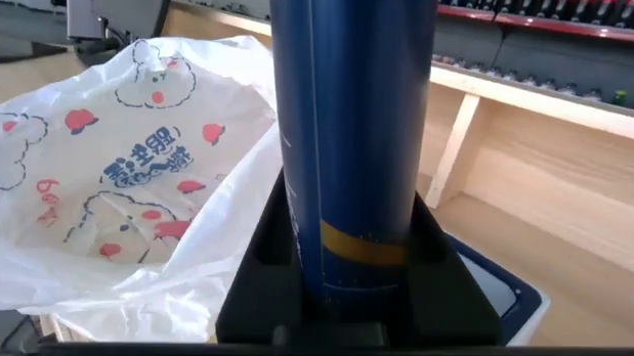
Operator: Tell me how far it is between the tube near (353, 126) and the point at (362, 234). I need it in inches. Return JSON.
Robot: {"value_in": 0.9}
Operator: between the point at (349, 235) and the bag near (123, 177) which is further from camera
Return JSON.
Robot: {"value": "bag near (123, 177)"}
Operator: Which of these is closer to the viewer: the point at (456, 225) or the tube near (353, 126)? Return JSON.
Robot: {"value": "tube near (353, 126)"}
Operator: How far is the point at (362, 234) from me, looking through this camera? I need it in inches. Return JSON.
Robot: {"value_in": 2.6}
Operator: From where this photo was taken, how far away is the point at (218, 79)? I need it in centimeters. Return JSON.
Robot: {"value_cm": 36.5}
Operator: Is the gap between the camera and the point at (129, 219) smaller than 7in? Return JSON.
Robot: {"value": false}
